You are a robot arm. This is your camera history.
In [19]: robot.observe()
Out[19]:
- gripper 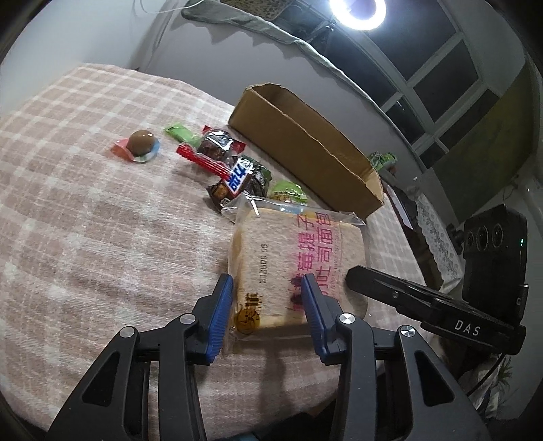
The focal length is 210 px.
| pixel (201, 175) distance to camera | 195mm |
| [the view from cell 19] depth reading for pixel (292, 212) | 134mm |
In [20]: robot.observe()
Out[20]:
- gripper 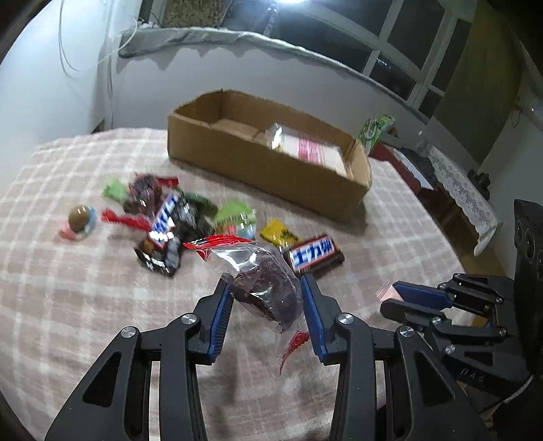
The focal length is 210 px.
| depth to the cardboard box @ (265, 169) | 225mm |
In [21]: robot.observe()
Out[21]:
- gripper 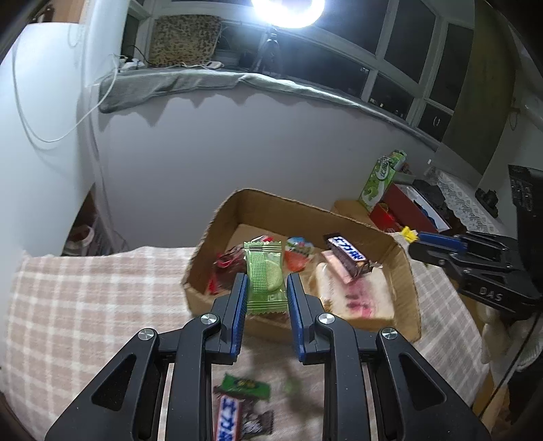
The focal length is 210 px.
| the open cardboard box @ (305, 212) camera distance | 288mm |
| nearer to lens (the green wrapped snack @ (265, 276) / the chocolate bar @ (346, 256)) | the green wrapped snack |
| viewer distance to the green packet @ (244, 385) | 152mm |
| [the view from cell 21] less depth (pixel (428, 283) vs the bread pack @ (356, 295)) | the bread pack @ (356, 295) |
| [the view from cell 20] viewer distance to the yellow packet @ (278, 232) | 209mm |
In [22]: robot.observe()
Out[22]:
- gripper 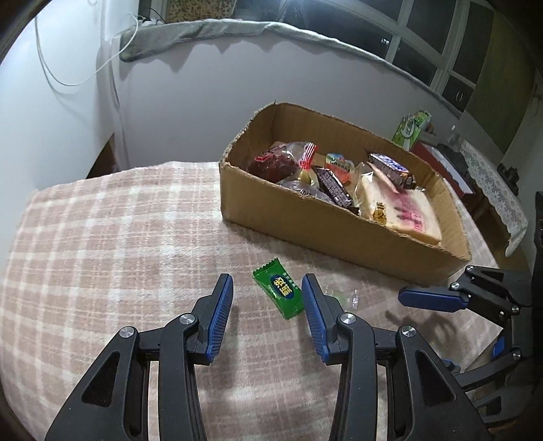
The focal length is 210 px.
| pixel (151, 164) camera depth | 643mm |
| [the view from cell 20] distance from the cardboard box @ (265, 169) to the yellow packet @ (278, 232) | 72mm |
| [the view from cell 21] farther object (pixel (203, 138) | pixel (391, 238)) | pixel (203, 138) |
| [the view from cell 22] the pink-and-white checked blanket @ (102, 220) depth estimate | 166mm |
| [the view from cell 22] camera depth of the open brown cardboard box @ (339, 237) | 158mm |
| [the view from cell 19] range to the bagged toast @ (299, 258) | 127mm |
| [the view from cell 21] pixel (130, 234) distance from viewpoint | 703mm |
